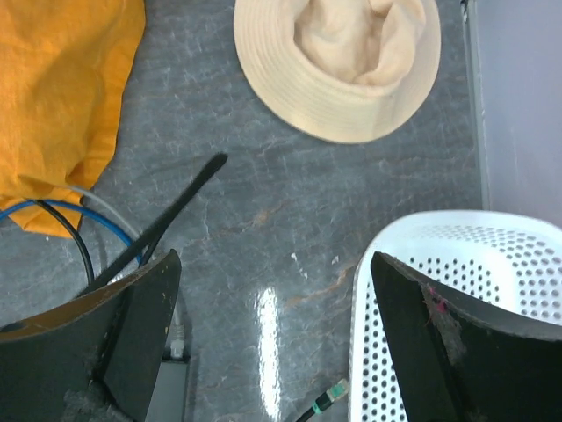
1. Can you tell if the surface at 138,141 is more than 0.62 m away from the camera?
No.
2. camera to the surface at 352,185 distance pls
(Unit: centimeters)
40.3 cm.
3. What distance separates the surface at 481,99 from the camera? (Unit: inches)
17.8 in.
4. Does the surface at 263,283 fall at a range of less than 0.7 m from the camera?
Yes.
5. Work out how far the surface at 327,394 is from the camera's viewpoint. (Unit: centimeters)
35.1 cm.
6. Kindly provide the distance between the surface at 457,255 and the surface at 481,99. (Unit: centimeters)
21.4 cm.
